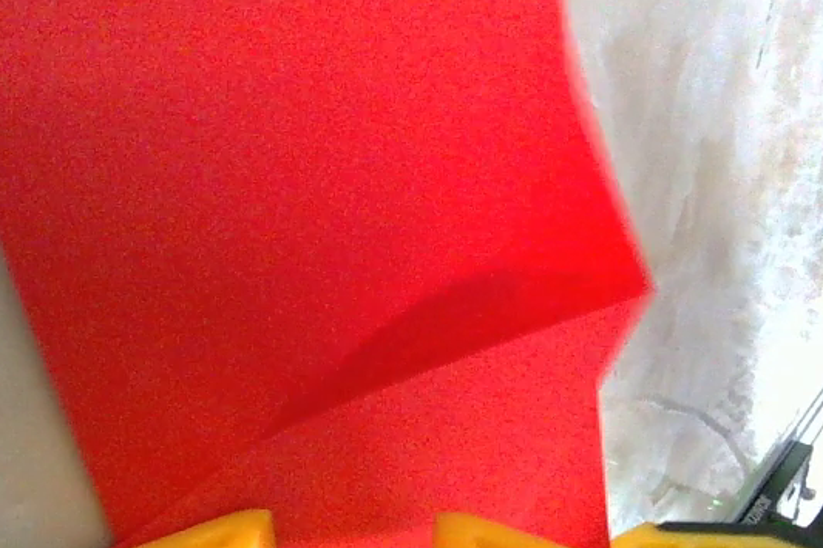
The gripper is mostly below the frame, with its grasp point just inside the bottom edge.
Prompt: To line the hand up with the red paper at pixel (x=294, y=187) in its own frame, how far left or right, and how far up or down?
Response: Left by 8 mm; up by 51 mm

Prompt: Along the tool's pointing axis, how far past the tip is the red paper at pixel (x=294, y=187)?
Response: 15 mm

